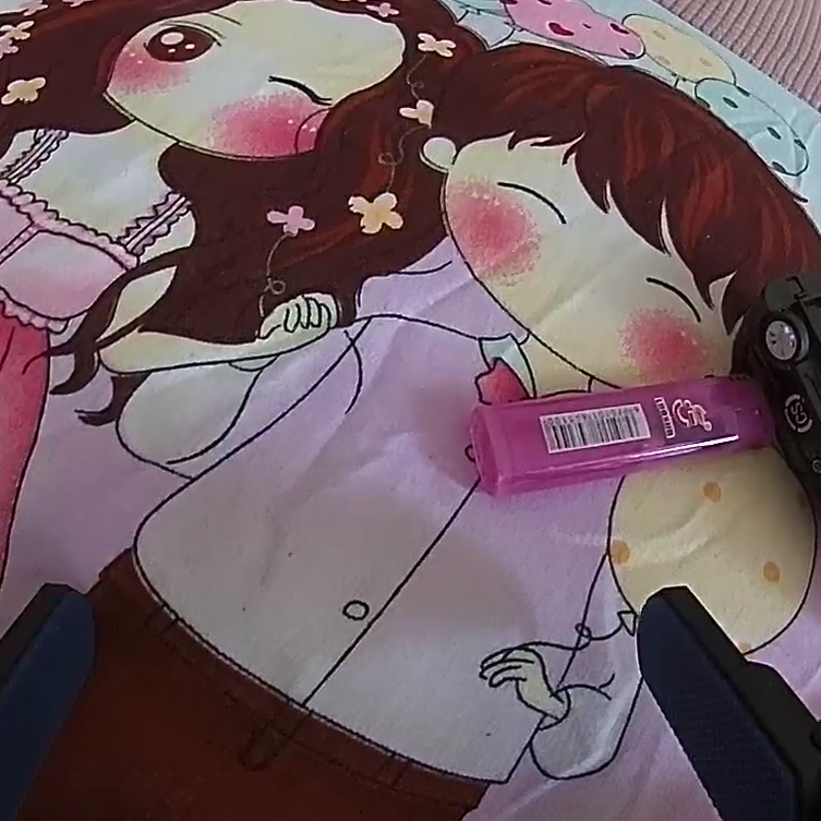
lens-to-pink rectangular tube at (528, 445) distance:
5.3 inches
